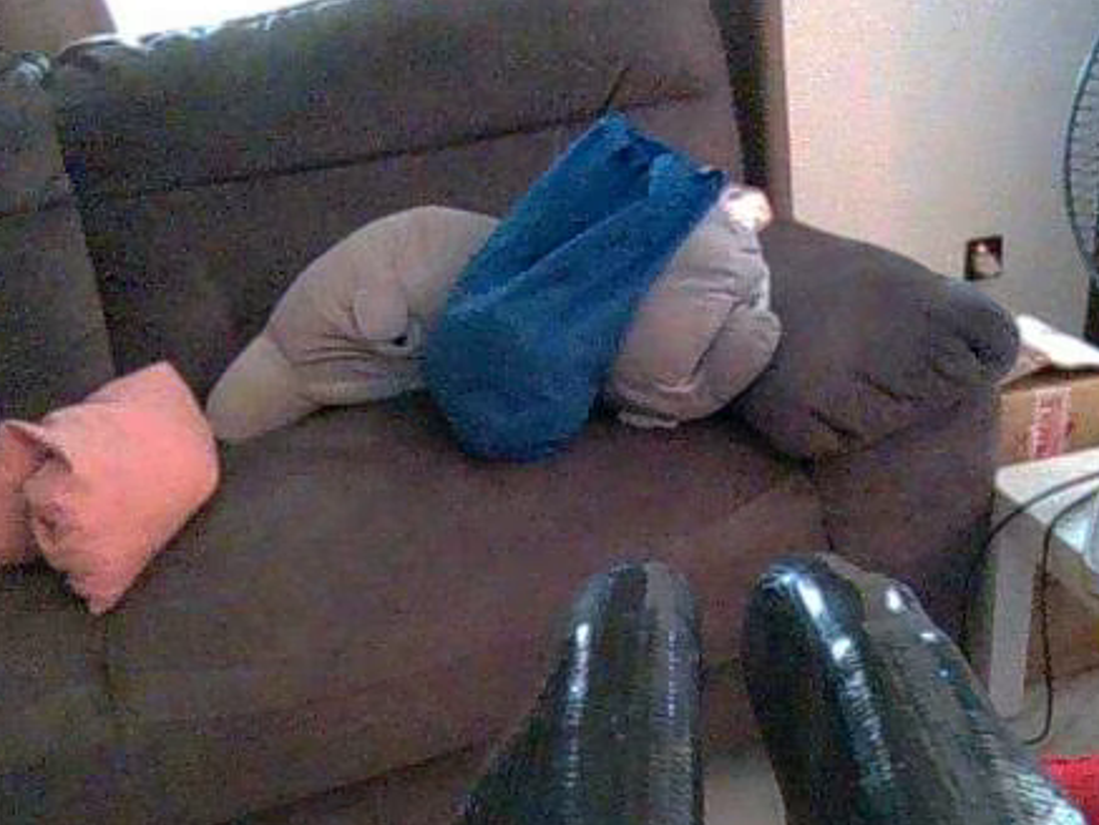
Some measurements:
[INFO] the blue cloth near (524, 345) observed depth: 37.9 in.
